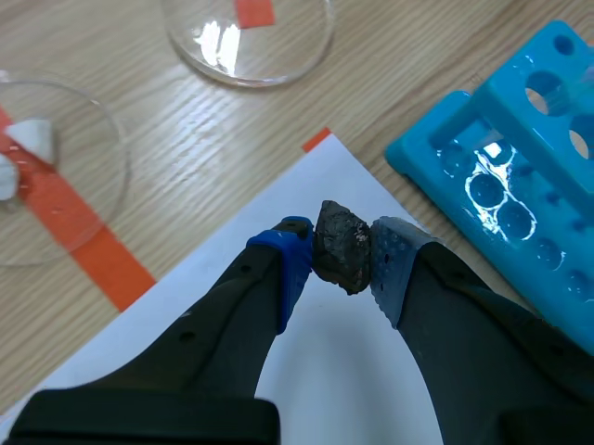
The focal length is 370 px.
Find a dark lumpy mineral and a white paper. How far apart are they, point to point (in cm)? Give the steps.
Dark lumpy mineral: at (343, 235), depth ≈ 14.4 cm
White paper: at (341, 375), depth ≈ 16.9 cm
Gap across the image ≈ 6.6 cm
Depth gap = 16.9 − 14.4 = 2.5 cm
Distance = √(gap across the image² + depth gap²) = √(6.6² + 2.5²) = 7.1 cm
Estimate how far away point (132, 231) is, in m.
0.168
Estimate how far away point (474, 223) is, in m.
0.182
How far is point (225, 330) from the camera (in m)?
0.080
